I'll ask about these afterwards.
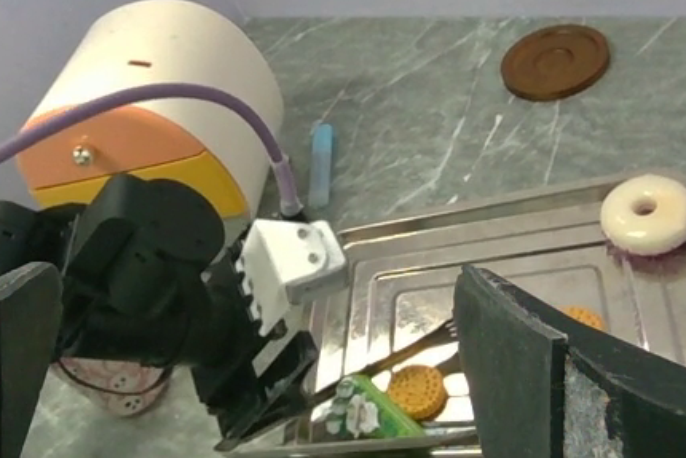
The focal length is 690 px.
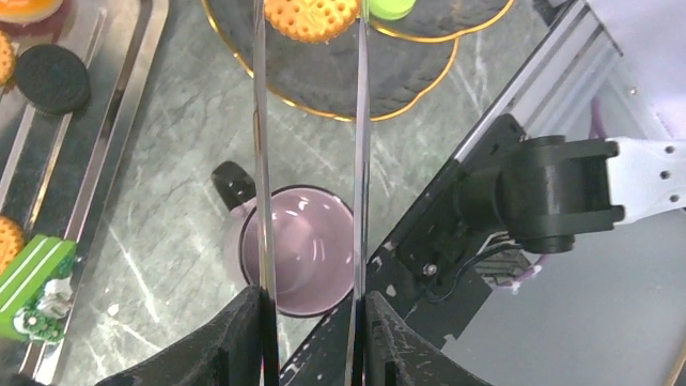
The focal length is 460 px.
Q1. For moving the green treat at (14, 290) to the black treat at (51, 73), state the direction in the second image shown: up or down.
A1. up

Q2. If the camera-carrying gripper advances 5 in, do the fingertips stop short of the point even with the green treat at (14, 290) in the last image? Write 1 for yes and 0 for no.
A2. 0

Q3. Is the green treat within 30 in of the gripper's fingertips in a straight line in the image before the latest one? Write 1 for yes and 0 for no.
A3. 1

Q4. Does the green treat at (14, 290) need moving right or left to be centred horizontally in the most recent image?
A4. right

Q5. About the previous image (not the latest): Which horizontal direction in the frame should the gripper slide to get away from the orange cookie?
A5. left

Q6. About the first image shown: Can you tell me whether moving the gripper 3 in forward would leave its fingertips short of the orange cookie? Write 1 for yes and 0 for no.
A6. 1

